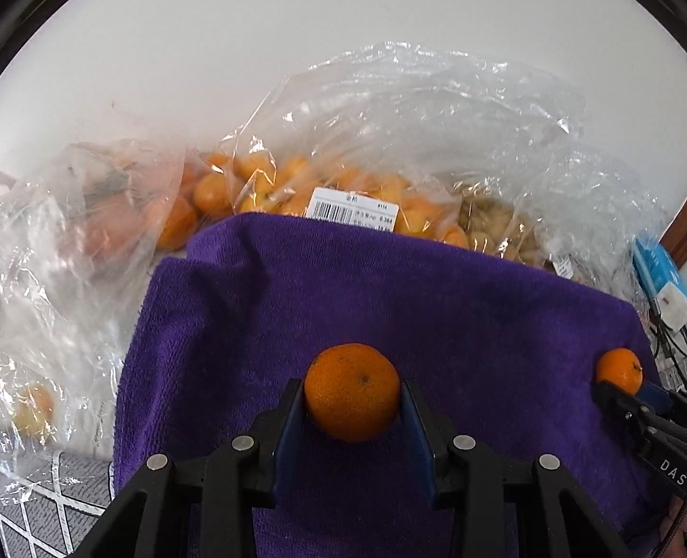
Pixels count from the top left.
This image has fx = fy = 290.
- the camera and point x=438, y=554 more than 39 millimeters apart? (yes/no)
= yes
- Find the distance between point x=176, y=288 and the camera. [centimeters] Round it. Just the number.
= 11
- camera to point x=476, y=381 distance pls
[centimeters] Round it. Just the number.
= 14
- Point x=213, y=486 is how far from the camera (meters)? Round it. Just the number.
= 0.05
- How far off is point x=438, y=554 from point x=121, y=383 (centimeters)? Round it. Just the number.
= 16
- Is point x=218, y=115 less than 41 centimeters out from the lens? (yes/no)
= yes
